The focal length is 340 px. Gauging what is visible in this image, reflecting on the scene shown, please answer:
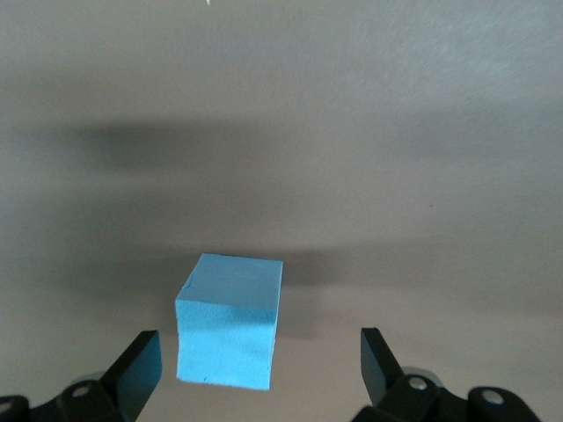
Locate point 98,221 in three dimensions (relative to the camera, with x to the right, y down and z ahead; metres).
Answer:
(-0.133, 0.006, 0.243)

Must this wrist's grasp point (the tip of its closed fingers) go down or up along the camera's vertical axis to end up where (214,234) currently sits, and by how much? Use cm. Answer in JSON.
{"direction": "up", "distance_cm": 4.4}

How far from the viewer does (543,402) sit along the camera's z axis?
10.96 inches

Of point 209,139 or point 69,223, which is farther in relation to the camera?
point 69,223

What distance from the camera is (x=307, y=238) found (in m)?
0.241

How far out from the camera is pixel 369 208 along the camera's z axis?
232mm

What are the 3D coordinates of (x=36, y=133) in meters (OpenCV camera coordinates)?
(-0.164, -0.053, 0.224)

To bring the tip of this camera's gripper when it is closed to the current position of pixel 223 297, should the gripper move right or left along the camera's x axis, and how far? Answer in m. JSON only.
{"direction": "left", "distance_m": 0.024}

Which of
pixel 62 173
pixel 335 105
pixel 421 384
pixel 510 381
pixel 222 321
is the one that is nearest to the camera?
pixel 421 384

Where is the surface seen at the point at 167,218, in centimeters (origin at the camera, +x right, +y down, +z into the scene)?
(-8.2, 0.4, 24.1)

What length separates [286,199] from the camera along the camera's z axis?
23.3cm

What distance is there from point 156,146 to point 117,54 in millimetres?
59

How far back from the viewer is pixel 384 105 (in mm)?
210

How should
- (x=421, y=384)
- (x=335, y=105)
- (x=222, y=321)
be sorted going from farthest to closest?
1. (x=335, y=105)
2. (x=222, y=321)
3. (x=421, y=384)

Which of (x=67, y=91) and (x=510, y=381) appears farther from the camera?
(x=510, y=381)

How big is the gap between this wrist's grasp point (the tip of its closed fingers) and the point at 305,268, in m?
0.091

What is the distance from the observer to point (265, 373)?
0.645ft

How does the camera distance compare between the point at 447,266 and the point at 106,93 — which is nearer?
the point at 106,93

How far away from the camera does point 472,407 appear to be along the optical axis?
9.5 cm

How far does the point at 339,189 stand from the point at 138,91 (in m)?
0.144

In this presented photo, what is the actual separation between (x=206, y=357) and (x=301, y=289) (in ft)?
0.284

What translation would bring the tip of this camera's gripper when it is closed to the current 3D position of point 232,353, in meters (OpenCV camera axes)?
(-0.018, 0.021, 0.031)

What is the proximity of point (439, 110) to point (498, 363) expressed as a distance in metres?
0.207

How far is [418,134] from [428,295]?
119 mm

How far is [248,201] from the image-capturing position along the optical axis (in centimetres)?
23.4

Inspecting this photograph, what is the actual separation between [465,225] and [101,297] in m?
0.275

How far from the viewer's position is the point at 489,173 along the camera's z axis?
0.721 feet
